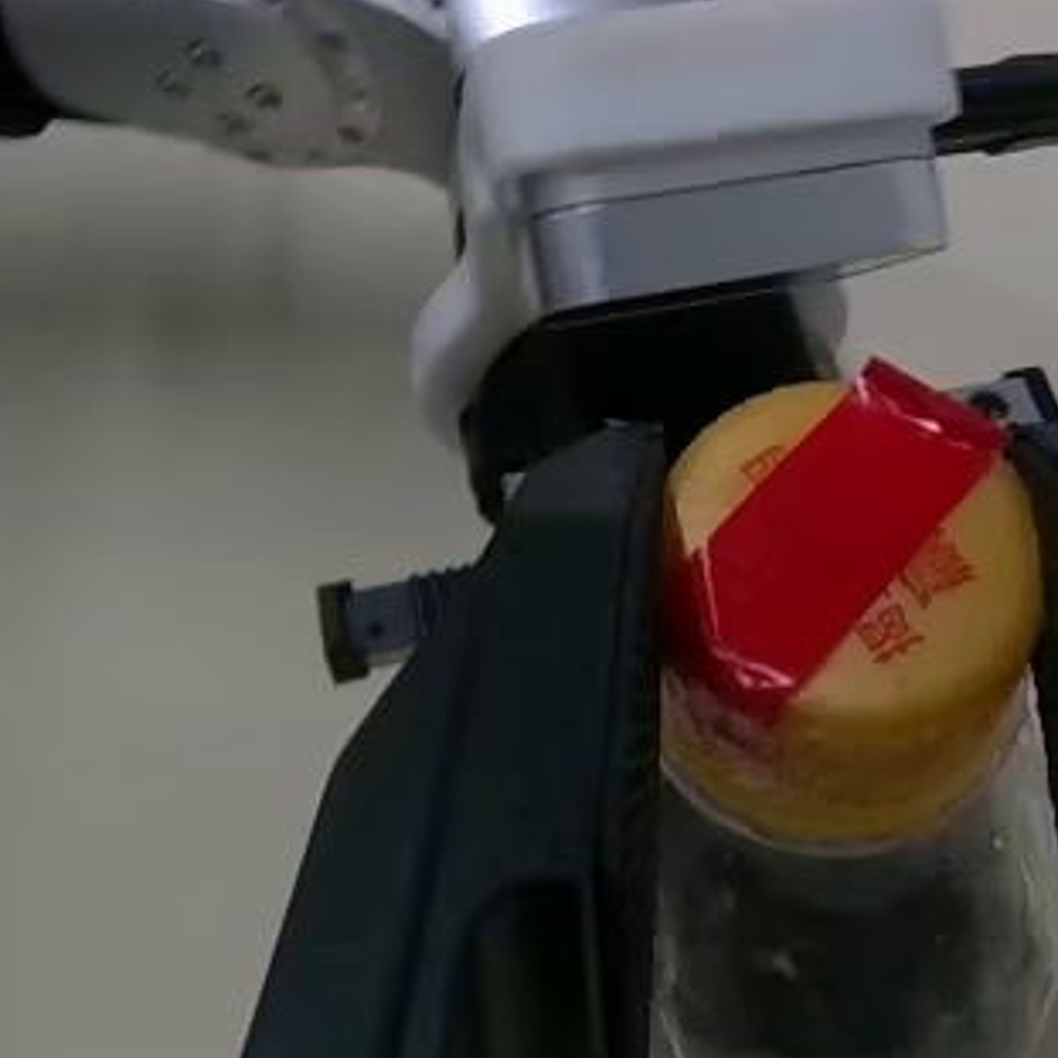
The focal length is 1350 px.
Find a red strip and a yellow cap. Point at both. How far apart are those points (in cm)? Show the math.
Red strip: at (858, 498), depth ~ 8.9 cm
Yellow cap: at (879, 743), depth ~ 8.2 cm
Gap across the image ~ 1.4 cm
Depth gap = 8.9 - 8.2 = 0.7 cm
Total distance = sqrt(gap across the image**2 + depth gap**2) = sqrt(1.4**2 + 0.7**2) = 1.6 cm
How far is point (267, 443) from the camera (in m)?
0.306
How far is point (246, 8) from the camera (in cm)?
21.6
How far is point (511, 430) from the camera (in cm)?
18.0
